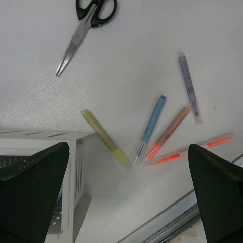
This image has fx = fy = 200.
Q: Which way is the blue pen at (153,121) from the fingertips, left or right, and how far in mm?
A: right 34 millimetres
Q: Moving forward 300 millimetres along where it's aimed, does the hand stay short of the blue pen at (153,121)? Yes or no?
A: no
